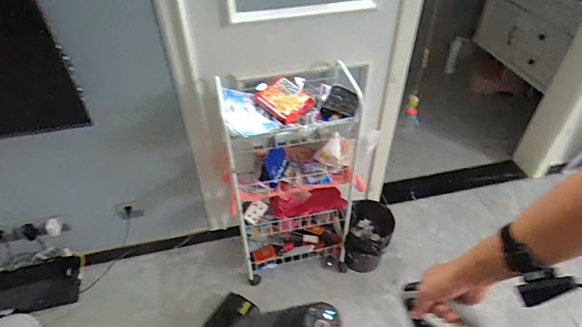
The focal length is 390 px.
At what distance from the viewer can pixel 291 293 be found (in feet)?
5.734

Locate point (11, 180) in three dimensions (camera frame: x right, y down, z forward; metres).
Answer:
(-1.039, 0.062, 1.448)

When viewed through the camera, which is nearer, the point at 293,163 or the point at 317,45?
the point at 317,45

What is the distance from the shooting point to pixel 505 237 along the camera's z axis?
0.521m

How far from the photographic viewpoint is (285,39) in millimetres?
1250

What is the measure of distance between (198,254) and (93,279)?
18.40 inches

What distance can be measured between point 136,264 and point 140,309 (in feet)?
0.724

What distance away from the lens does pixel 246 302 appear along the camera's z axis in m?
1.594

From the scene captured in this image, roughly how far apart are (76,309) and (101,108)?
0.925 metres

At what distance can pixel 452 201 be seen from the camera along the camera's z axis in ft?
6.838

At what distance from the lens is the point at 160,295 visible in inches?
68.12

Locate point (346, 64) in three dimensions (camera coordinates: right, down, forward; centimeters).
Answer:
(19.9, -35.2, 138.8)

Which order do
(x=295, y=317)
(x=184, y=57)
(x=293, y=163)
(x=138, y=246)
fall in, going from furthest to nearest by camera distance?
(x=138, y=246) > (x=293, y=163) > (x=184, y=57) > (x=295, y=317)

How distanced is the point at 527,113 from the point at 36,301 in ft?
8.709

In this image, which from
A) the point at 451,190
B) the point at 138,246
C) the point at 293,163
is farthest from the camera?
the point at 451,190

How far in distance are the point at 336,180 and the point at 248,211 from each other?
1.213 feet

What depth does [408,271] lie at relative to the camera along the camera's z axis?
68.48 inches

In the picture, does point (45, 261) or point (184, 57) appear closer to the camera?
point (184, 57)

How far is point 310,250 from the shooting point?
1707mm

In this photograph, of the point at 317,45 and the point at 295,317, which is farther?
the point at 317,45

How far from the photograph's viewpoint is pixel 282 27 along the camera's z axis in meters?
1.217

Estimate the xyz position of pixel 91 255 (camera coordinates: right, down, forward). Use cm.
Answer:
(-91.3, 42.0, 177.9)

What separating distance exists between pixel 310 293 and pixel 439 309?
1165mm
